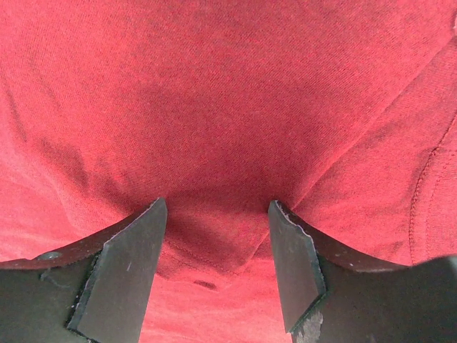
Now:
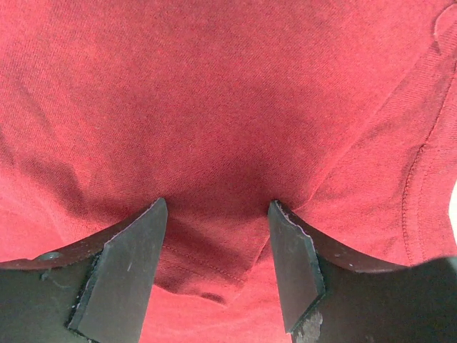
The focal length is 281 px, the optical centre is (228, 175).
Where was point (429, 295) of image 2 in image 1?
on the gripper
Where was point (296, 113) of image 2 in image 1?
moved
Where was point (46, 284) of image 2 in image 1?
on the gripper
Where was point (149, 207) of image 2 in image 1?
on the gripper
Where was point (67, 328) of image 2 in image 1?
on the gripper
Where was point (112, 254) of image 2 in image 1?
on the gripper
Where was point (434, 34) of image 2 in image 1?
moved
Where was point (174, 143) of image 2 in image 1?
moved
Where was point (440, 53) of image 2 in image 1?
out of view
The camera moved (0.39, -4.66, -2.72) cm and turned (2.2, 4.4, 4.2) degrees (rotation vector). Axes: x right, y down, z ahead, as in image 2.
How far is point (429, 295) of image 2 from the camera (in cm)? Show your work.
Match in image 1: it moves with the camera, so can't triangulate
Depth by eye ≈ 3.7 cm
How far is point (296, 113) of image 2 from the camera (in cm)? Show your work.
Match in image 1: it moved, so can't triangulate
Depth by eye ≈ 12.2 cm
